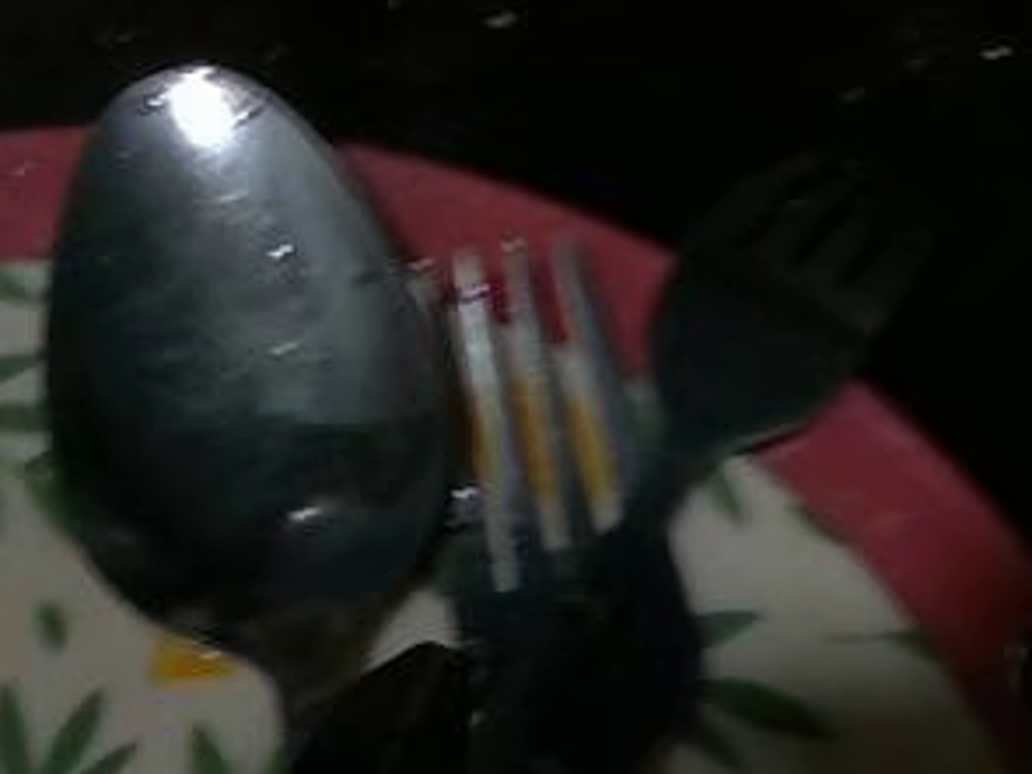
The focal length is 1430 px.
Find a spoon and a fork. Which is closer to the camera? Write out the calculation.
Spoon: pixel (246, 369), depth ≈ 13.8 cm
Fork: pixel (792, 278), depth ≈ 16.3 cm
Comparison: 13.8 < 16.3
Closer to the camera: spoon
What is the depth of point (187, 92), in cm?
14.7
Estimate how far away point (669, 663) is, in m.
0.141
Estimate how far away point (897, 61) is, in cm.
21.9
